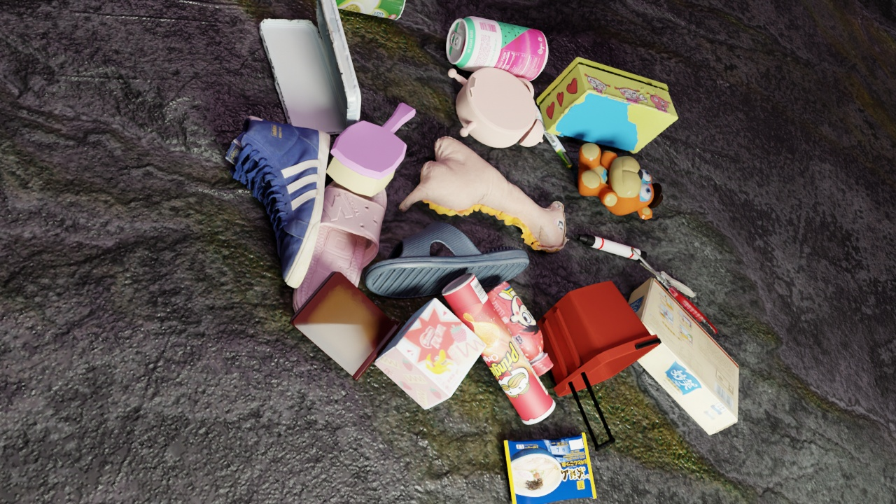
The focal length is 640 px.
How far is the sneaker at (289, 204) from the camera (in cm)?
81.5
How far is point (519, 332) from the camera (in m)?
0.882
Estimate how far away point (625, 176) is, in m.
1.068
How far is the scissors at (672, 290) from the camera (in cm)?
106.7
